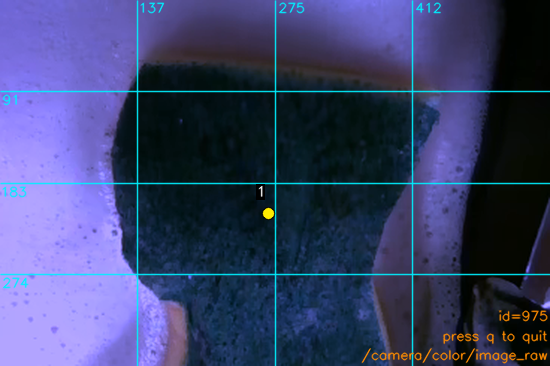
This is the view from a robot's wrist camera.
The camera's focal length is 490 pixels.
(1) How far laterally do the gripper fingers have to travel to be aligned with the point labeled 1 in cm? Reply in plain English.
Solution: The side-to-side move that centers the gripper on the point labeled 1 is 0.9 centimetres to the right.
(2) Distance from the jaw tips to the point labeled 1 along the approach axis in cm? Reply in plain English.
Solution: In the gripper's forward direction, the gap from the tips to the point labeled 1 measures 2.6 centimetres.
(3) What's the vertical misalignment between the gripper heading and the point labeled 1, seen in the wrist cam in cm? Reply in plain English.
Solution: The end-effector-frame vertical offset from the gripper line to the point labeled 1 comes out to 0.5 centimetres up.
